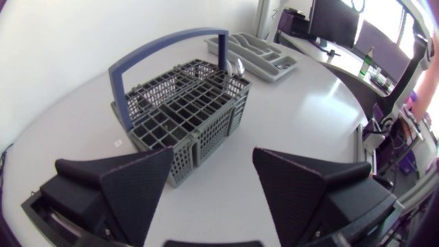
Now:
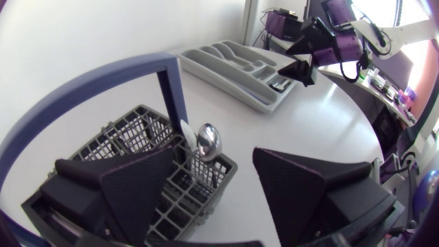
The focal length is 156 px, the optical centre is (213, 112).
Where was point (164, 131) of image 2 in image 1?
[214, 68]
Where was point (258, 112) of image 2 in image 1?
[265, 81]
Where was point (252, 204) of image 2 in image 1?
[260, 130]
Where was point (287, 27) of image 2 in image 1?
[294, 24]
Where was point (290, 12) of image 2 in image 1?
[298, 12]
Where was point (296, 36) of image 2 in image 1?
[303, 32]
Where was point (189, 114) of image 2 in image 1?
hidden
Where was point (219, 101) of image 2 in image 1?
hidden
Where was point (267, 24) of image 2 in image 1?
[277, 21]
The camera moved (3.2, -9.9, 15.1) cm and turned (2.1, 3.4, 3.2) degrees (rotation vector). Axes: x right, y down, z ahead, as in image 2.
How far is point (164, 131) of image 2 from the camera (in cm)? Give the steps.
Match in image 1: (214, 68)
Lens distortion: small
Without the rotation = (214, 68) rotated by (-2.1, -3.4, -3.2) degrees = (202, 74)
Shift in y = 74 - 131 = -57 px
Pixels from centre = 74 - 112 = -38 px
Depth = (focal length · move down - pixels from centre · move ahead) / shift = (156 · (-9.9) - (-38) · 15.1) / (-57) = (-1544.4 - (-573.8)) / (-57) = -970.6 / (-57) = 17.0 cm
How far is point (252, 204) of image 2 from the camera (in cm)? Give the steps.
Match in image 1: (260, 130)
Lens distortion: too large to triangulate
Depth ≈ 21.4 cm
